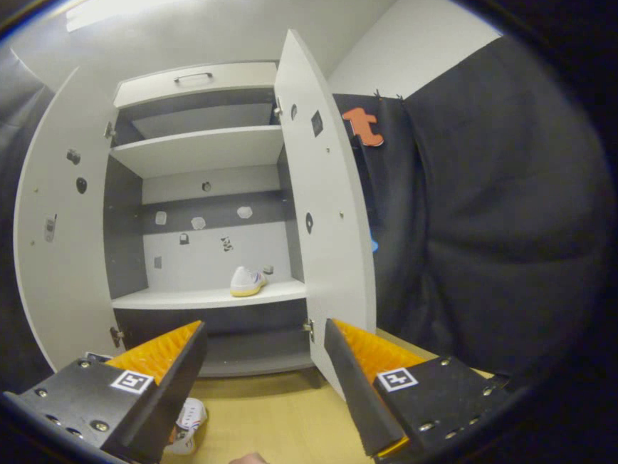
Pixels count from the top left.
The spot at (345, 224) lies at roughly 28 cm from the camera.
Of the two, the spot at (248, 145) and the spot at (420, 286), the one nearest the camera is the spot at (248, 145).
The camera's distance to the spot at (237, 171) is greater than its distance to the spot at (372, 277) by 50 cm.
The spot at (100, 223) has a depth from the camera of 36 cm.
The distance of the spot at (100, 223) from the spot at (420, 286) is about 135 cm.
